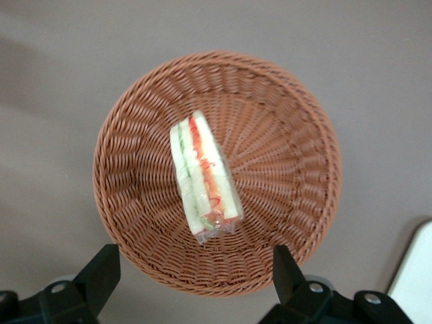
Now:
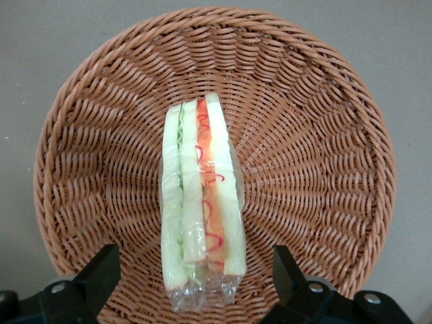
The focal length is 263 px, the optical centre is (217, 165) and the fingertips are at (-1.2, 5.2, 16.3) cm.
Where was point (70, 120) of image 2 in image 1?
[109, 152]
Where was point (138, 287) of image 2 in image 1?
[179, 258]
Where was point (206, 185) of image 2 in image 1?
[204, 171]
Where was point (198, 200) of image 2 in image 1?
[201, 180]
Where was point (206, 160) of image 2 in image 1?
[201, 156]
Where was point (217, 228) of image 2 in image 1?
[215, 193]
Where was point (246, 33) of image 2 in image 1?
[208, 67]
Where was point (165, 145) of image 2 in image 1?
[174, 153]
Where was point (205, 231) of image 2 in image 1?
[209, 197]
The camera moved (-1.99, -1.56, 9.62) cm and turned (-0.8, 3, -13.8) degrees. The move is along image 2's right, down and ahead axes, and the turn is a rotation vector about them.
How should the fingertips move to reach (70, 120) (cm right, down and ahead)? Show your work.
Same point in image 1: (109, 152)
Lens distortion: small
Corrected for the turn = (109, 152) rotated by (0.8, -3, 13.8) degrees = (99, 120)
Shift in x = 99 − 70 = 29 px
Pixels from centre = 99 − 217 = -118 px
Depth = (focal length × move right − pixels from centre × move ahead) ÷ shift = (263 × (-1.99) − (-118) × 9.62) ÷ 29 = (-523.37 − (-1135.16)) ÷ 29 = 611.79 ÷ 29 = 21.1 cm
Right of the camera ≈ -12.0 cm
Down from the camera ≈ -3.7 cm
From the fingertips = (right, down, depth) − fingertips = (-12.0, -3.7, 21.1) − (-1.2, 5.2, 16.3) = (-10.8, -8.9, 4.8) cm
Is that point where the fingertips would close? no
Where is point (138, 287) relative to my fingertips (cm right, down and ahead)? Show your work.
Same point in image 1: (179, 258)
Lens distortion: small
Corrected for the turn = (179, 258) rotated by (0.8, -3, 13.8) degrees = (144, 241)
Shift in y = 241 − 287 = -46 px
Pixels from centre = 241 − 165 = 76 px
Depth = (focal length × move down − pixels from centre × move ahead) ÷ shift = (263 × (-1.56) − 76 × 9.62) ÷ (-46) = (-410.28 − 731.12) ÷ (-46) = -1141.4 ÷ (-46) = 24.8 cm
Right of the camera ≈ -7.5 cm
Down from the camera ≈ 11.7 cm
From the fingertips = (right, down, depth) − fingertips = (-7.5, 11.7, 24.8) − (-1.2, 5.2, 16.3) = (-6.3, 6.5, 8.5) cm
Is that point where the fingertips would close? no
